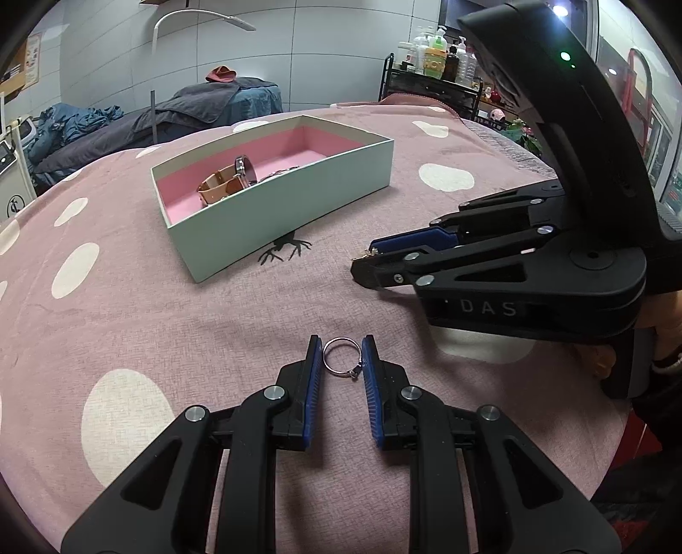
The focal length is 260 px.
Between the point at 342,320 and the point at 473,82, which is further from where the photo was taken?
the point at 473,82

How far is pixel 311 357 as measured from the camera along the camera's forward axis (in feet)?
0.336

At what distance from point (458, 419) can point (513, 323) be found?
35mm

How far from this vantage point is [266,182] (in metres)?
0.155

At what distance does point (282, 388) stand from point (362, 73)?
4.811 ft

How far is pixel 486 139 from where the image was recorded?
451 millimetres

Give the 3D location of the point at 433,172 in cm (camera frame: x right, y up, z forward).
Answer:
(10.5, 11.6, 26.6)

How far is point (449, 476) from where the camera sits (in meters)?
0.045

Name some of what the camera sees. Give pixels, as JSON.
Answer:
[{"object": "ring", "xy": [340, 357]}]

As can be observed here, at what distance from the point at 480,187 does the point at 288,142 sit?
23.5 cm

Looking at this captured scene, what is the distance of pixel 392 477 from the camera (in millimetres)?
79

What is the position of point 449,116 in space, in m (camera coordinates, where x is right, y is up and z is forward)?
(0.243, 0.350, 0.467)

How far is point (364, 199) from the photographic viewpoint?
229mm

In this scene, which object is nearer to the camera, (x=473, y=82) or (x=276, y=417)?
(x=276, y=417)

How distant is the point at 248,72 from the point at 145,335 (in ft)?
5.024

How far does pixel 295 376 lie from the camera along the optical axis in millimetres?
92

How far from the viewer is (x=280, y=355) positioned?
0.399 ft

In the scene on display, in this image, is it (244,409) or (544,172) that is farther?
(544,172)
